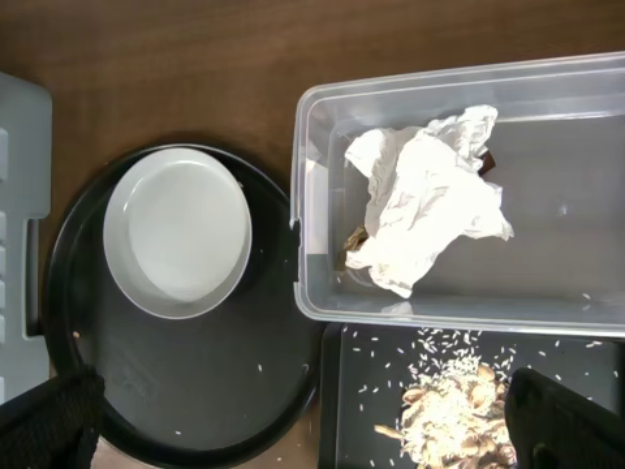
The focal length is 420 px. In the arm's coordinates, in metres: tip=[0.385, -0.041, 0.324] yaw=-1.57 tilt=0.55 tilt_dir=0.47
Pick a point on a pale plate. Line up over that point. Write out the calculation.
Pale plate: pixel (177, 222)
Where the gripper would land: (392, 290)
Error right in the picture ≈ -0.243 m
Error up in the picture ≈ 0.069 m
Picture right, in the arm's axes = (cos(yaw), sin(yaw)) = (cos(-1.57), sin(-1.57)) = (0.001, -1.000)
Picture up, in the arm's axes = (-sin(yaw), cos(yaw)) = (1.000, 0.001)
Move = error right × picture right + error up × picture up = -0.243 × (0.001, -1.000) + 0.069 × (1.000, 0.001) = (0.069, 0.243) m
New position = tip + move = (0.385, -0.041) + (0.069, 0.243) = (0.454, 0.202) m
Distance to move = √(0.069² + 0.243²) = 0.253 m
Lined up before moving (within 0.02 m)? 0.253 ≥ 0.02, so no
